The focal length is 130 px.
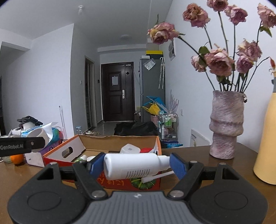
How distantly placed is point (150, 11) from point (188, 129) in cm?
227.6

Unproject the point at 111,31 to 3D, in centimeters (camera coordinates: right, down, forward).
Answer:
(-69.6, -218.5, 304.7)

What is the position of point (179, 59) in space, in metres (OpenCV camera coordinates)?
(0.590, -0.755, 1.734)

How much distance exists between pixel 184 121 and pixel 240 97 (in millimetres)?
1375

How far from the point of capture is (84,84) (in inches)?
128.58

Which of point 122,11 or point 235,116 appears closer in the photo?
point 235,116

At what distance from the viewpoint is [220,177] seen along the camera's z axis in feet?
0.206

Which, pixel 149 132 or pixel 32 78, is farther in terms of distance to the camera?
pixel 32 78

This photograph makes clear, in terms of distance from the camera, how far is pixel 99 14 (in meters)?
2.145

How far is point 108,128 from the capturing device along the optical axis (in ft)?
12.492

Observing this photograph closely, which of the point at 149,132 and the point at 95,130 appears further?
the point at 95,130

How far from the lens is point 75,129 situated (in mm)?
2674

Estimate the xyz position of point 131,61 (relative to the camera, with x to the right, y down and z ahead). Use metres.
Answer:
(-0.241, -1.794, 4.518)

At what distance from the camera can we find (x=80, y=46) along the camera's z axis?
9.159ft

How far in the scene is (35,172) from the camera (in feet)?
1.018

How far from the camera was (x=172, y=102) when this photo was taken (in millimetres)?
2255

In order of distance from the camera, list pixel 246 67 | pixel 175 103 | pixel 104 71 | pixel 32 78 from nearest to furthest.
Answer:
pixel 246 67
pixel 175 103
pixel 32 78
pixel 104 71

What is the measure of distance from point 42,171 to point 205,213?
0.095 m

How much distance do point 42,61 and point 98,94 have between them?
7.551ft

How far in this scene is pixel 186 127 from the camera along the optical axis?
1.593 metres

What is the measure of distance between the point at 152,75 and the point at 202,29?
6.499 ft

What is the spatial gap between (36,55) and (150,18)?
2.771 meters

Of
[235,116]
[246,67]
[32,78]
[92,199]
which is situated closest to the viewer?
[92,199]
